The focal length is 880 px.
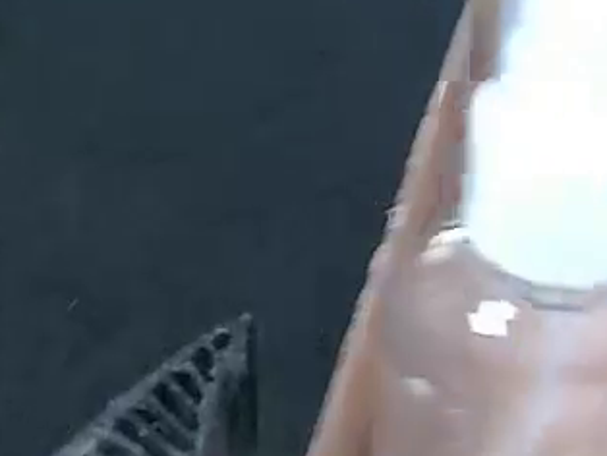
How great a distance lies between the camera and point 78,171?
24.1cm

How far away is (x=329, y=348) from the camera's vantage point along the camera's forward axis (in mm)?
209

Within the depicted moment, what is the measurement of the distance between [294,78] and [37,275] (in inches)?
3.44

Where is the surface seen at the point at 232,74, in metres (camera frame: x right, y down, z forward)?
(-0.020, -0.044, 0.252)

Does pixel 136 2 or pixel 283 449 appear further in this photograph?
pixel 136 2

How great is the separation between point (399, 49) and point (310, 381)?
103 mm

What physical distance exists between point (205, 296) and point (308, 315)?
0.026 m

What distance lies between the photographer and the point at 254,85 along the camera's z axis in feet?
0.819

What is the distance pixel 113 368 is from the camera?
0.211 metres

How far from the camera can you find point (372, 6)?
0.855 feet

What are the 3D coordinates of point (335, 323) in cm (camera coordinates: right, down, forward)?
(0.8, 2.3, 21.2)

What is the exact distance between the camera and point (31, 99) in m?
0.254

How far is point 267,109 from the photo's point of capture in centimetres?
24.5

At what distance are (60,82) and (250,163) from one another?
6.3cm

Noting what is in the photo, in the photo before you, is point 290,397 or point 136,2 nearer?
point 290,397

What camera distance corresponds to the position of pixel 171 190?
0.772 feet
